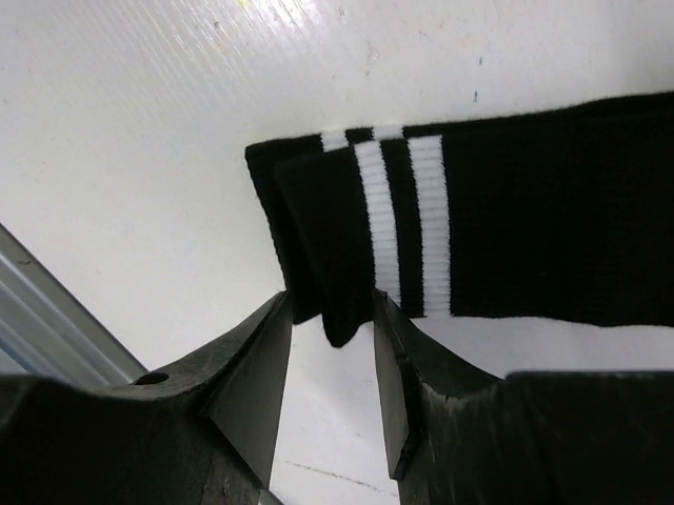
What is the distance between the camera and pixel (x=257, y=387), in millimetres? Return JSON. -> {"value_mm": 97}
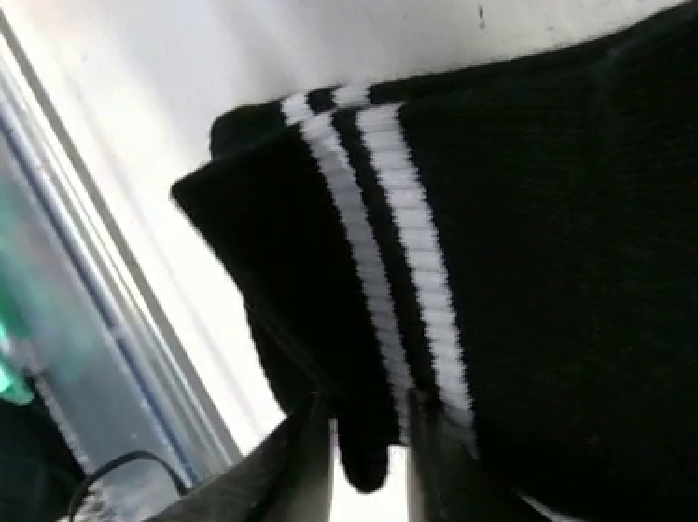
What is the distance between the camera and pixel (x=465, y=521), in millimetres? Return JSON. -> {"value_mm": 83}
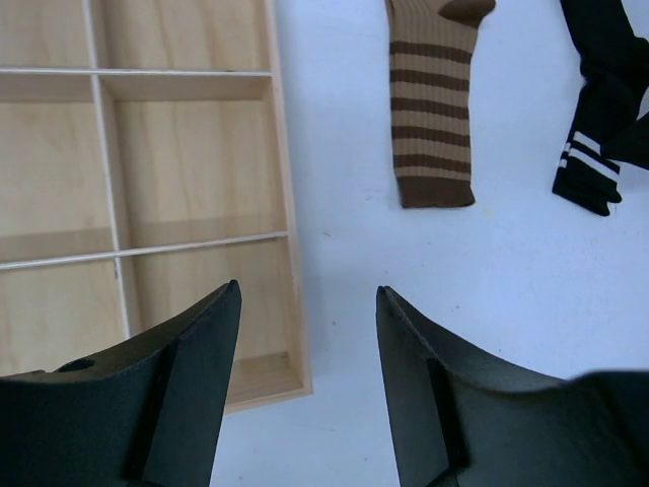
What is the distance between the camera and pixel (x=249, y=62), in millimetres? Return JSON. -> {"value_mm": 305}
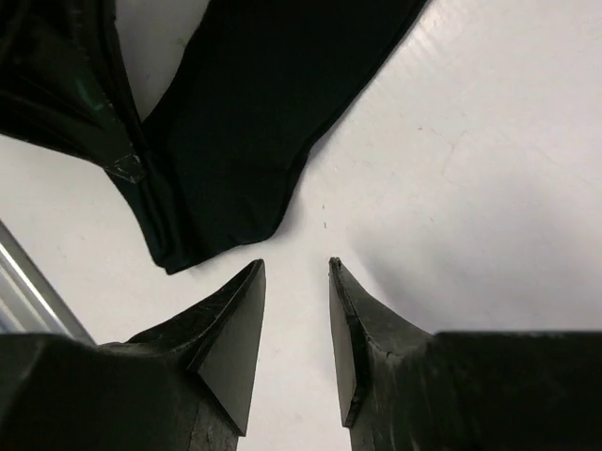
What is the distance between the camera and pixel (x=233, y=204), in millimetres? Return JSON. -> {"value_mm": 213}
